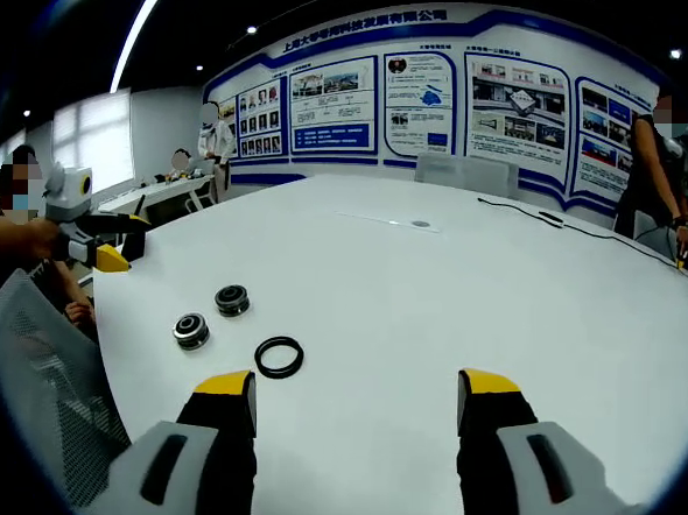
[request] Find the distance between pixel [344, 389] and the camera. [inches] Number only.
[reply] 7.1
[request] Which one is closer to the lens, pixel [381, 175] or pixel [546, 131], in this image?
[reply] pixel [546, 131]
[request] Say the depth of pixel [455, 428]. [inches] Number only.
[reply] 5.4
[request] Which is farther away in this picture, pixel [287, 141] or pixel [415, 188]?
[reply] pixel [287, 141]
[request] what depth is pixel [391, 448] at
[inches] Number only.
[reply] 5.1
